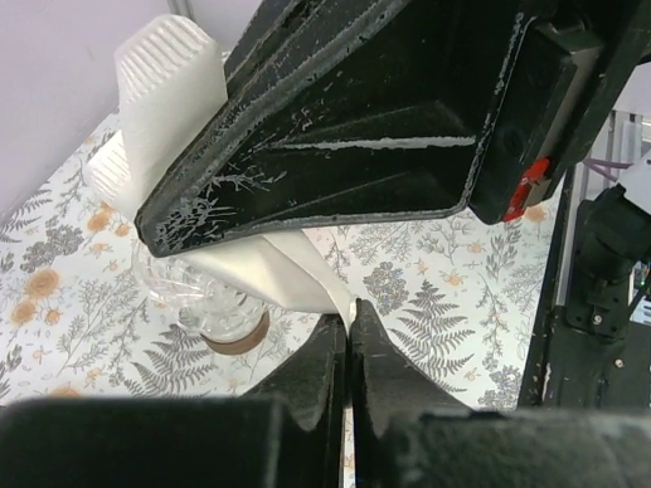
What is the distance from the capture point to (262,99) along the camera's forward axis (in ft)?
0.330

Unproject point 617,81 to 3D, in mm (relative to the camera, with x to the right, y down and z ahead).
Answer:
(63, -35, 102)

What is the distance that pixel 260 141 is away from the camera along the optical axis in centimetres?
10.8

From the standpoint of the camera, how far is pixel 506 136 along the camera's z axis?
113 millimetres

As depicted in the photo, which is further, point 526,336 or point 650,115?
point 650,115

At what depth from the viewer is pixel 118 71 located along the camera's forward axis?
9.8 centimetres

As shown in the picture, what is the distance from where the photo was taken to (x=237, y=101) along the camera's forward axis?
104 mm

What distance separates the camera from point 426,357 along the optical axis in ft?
1.831

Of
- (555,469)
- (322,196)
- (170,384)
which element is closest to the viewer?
(555,469)

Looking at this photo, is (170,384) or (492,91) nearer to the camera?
(492,91)

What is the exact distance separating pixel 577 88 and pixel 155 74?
86 millimetres

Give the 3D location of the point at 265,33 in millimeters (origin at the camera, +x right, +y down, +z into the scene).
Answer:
(-13, -44, 105)

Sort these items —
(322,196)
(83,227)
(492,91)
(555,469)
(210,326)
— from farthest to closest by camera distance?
(83,227) > (210,326) > (322,196) > (492,91) > (555,469)

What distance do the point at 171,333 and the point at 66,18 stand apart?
1.567 feet

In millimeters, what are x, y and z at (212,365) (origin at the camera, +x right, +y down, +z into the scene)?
(-129, 139, 570)

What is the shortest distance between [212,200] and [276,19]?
0.136ft

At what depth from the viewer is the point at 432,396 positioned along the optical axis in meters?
0.075

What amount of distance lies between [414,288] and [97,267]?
1.342ft

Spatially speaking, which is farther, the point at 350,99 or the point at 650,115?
the point at 650,115

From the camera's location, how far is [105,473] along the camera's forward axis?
0.031m

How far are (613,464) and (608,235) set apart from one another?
57.3cm

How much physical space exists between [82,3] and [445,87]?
2.574 feet

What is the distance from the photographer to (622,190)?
0.496 meters
